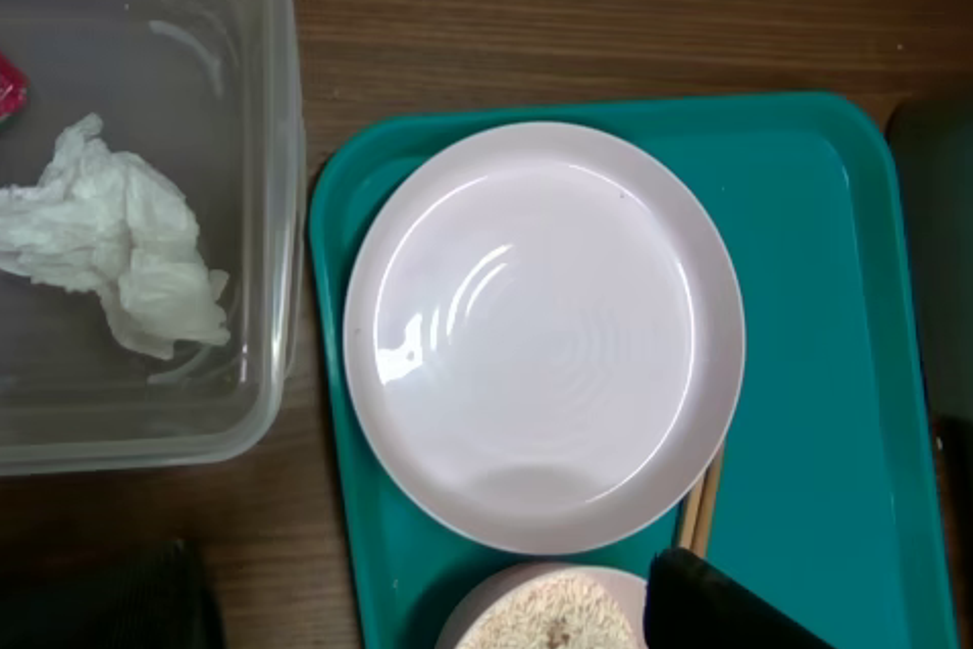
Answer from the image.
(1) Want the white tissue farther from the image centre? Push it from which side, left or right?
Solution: right
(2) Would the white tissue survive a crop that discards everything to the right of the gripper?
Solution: yes
